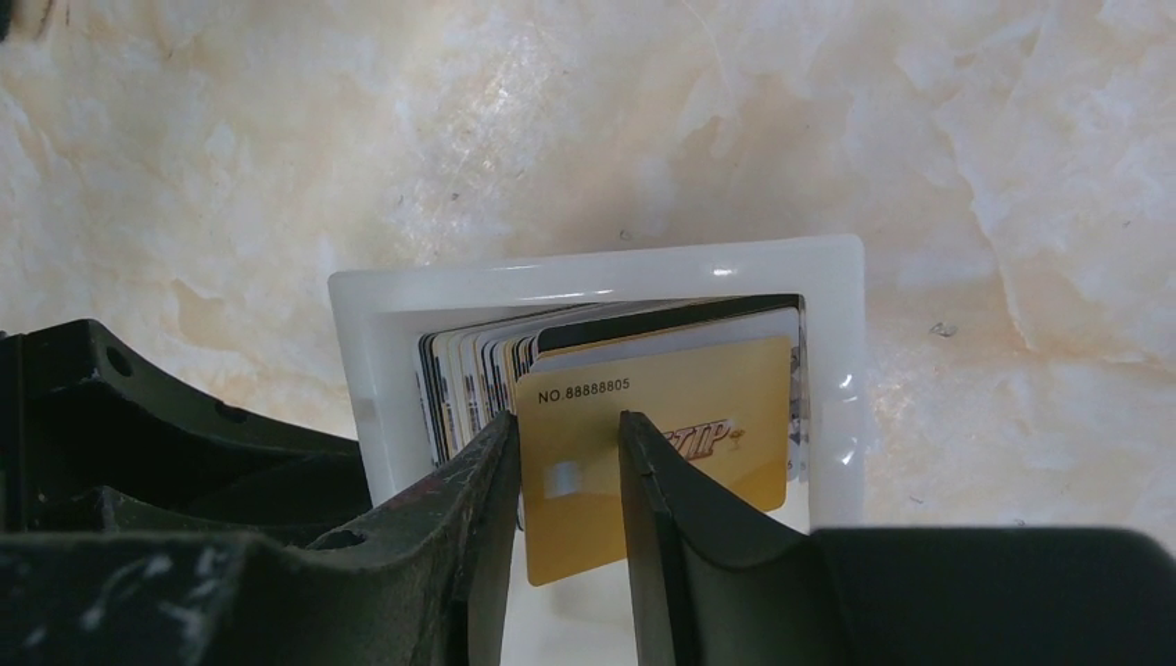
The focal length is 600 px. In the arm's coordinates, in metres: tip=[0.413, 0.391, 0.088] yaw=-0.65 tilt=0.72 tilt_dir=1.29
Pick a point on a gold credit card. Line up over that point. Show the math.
Gold credit card: at (707, 391)
Spot straight below the gripper: (572, 419)
Gap right in the image ≈ 0.032 m
Gap up in the image ≈ 0.009 m
Image right, in the arm's axes = (cos(yaw), sin(yaw)) = (cos(-0.65), sin(-0.65)) = (0.796, -0.605)
Image up, in the arm's axes = (-sin(yaw), cos(yaw)) = (0.605, 0.796)
Move = gap right × image right + gap up × image up = 0.032 × (0.796, -0.605) + 0.009 × (0.605, 0.796) = (0.031, -0.012) m
New position = tip + move = (0.413, 0.391) + (0.031, -0.012) = (0.444, 0.379) m
Distance to move = √(0.031² + (-0.012)²) = 0.033 m
Lined up before moving (within 0.02 m)? 0.033 ≥ 0.02, so no
